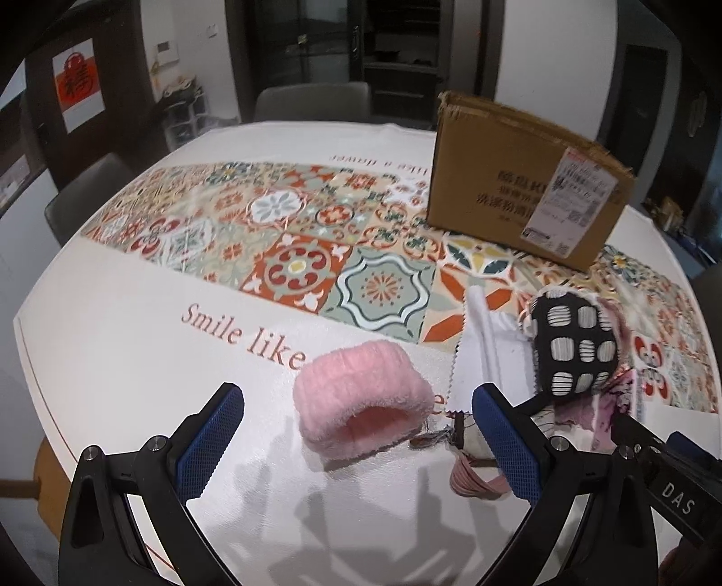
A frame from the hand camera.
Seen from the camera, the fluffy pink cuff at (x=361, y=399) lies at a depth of 0.14 meters.
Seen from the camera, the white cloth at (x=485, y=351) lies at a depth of 0.20 meters.
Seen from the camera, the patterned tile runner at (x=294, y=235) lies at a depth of 0.32 meters.
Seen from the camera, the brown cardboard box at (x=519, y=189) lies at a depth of 0.24 meters.
